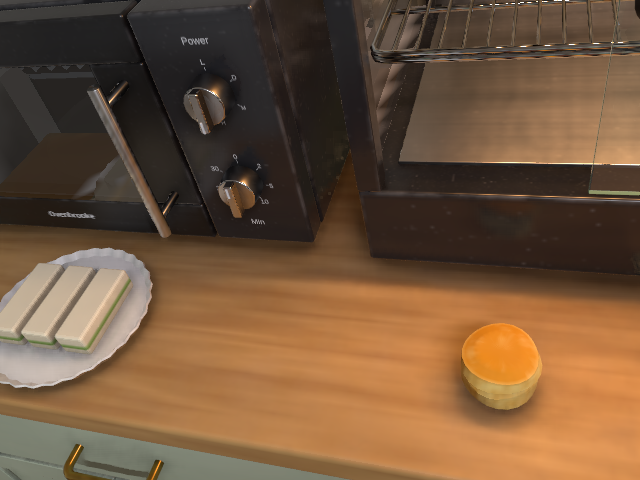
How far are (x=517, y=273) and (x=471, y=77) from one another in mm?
212

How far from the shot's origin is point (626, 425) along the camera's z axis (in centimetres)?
44.5

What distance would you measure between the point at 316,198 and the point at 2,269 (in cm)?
38.9

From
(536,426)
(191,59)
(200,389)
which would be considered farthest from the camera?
(200,389)

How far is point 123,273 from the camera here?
619 mm

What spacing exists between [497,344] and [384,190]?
0.161 metres

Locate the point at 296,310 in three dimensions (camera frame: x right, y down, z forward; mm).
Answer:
(-23, 68, 582)

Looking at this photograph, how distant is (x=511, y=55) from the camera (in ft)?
1.472

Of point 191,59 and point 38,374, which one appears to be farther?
point 38,374

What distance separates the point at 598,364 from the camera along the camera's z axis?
1.588 ft

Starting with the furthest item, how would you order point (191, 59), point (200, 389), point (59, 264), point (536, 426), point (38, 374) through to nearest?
point (59, 264), point (38, 374), point (200, 389), point (191, 59), point (536, 426)

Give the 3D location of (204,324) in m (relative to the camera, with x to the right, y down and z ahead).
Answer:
(-0.113, 0.083, 0.591)

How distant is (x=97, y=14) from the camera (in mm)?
494

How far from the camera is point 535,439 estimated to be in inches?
17.72

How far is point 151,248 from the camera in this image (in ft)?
2.256

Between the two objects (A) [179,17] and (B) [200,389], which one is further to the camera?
(B) [200,389]

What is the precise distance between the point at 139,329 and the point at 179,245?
0.385 feet

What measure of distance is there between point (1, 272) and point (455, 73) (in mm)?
564

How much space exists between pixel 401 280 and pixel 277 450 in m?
0.200

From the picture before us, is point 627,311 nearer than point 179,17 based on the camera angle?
No

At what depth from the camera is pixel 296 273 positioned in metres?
0.618

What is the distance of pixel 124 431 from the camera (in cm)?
54.0

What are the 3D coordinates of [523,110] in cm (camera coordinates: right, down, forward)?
(19.2, -12.2, 57.0)
